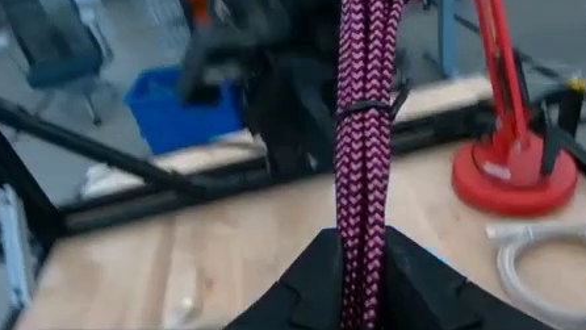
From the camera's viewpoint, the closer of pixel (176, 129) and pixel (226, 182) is pixel (226, 182).
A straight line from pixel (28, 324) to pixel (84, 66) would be 113.5 inches long.
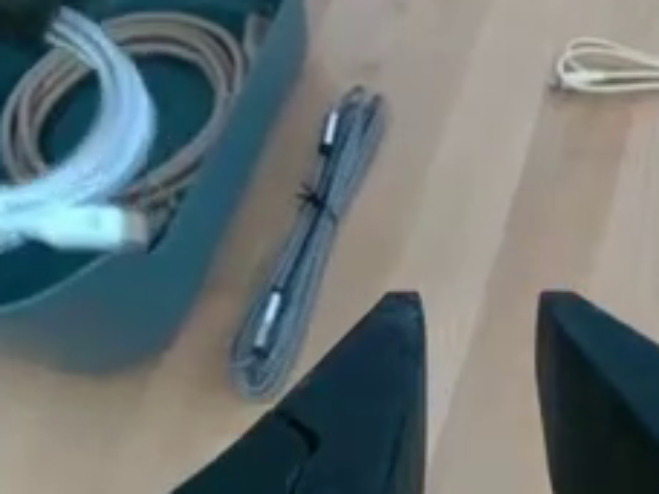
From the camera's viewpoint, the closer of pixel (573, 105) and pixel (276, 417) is pixel (276, 417).
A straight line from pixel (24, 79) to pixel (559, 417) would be 19.6 inches long.
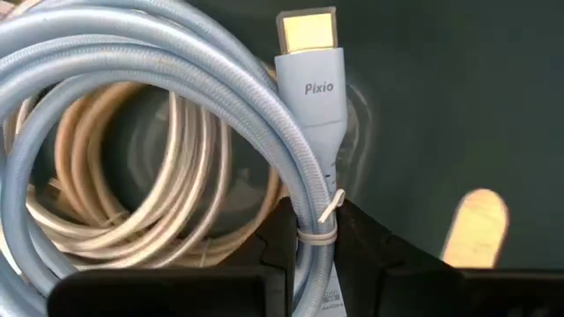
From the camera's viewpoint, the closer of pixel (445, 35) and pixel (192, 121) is pixel (192, 121).
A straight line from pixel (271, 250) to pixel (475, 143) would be 6.5 inches long.
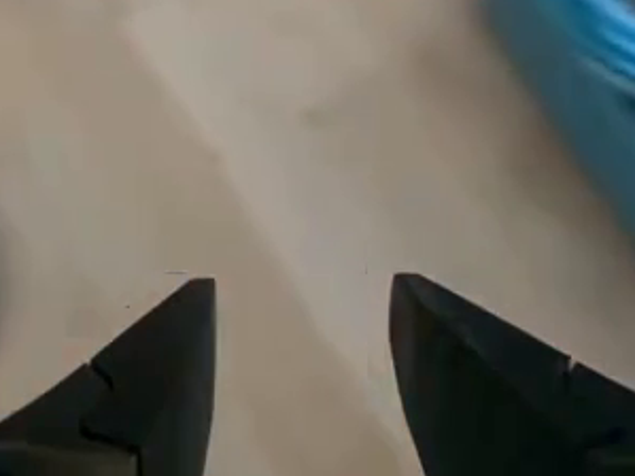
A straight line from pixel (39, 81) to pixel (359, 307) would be 7.7 inches long.
